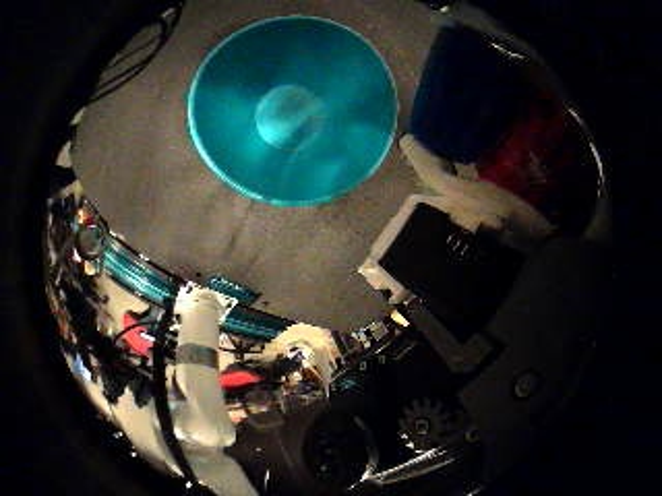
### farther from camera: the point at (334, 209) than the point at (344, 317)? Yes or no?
No.

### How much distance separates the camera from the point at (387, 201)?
27.0 centimetres.

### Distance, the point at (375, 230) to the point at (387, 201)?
5.8 centimetres.

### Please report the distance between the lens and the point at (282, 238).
23.4 centimetres.

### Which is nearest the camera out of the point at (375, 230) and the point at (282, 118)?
The point at (282, 118).

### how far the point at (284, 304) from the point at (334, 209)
20.2 centimetres.

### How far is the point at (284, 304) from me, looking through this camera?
29.4 centimetres.

